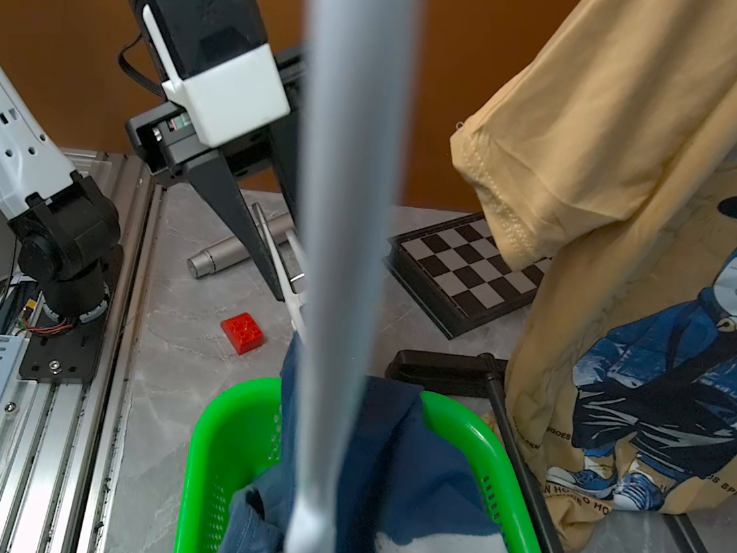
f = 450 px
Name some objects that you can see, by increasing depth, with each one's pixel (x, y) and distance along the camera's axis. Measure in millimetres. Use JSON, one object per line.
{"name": "red toy block", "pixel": [242, 332], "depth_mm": 525}
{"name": "checkered chess board", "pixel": [455, 269], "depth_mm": 634}

